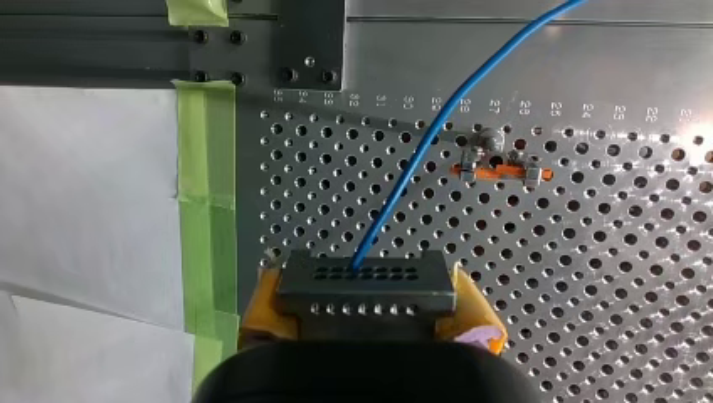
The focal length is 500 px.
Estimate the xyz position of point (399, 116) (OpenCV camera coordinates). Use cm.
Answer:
(2.9, -7.2, 36.8)

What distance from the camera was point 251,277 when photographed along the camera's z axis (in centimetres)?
42.2

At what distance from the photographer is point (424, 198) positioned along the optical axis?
376 millimetres

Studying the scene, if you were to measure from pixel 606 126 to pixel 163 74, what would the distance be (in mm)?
333

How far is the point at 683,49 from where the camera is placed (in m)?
0.32

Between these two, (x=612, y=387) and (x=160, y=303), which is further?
(x=160, y=303)

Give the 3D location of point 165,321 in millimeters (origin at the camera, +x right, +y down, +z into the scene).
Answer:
(-172, 94, 452)

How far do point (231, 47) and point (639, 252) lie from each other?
13.03 inches

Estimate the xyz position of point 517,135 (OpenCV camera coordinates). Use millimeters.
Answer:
(110, -56, 353)

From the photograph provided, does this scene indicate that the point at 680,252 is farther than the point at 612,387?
No

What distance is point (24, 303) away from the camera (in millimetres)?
479

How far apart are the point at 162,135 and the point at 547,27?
30.0 centimetres

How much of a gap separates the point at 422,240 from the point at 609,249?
5.16 inches

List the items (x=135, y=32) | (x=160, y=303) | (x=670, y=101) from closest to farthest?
(x=670, y=101) < (x=135, y=32) < (x=160, y=303)

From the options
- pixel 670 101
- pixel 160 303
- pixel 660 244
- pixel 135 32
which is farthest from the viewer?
pixel 160 303

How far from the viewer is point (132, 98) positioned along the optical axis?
41.2cm

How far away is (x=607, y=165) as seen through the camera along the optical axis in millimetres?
345

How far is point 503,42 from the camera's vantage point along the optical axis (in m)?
0.34

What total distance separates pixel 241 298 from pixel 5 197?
243 millimetres

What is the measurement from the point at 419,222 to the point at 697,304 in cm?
19.9

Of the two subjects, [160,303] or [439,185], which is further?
[160,303]

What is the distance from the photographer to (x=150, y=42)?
40.6cm

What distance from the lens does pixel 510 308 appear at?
0.38m
